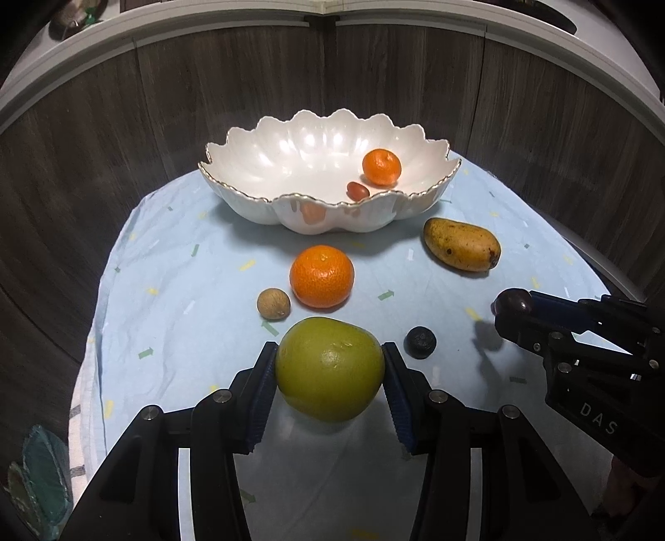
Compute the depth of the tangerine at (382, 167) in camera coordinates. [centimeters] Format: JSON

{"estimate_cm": 26.2}

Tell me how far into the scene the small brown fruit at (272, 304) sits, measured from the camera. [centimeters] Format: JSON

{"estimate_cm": 16.6}

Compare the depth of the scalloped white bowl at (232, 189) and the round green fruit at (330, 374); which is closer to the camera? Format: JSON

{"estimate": "round green fruit"}

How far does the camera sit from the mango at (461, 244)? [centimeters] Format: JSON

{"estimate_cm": 18.7}

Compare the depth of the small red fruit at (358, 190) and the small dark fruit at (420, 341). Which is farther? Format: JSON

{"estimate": "small red fruit"}

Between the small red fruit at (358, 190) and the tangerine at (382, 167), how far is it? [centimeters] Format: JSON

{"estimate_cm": 4.4}

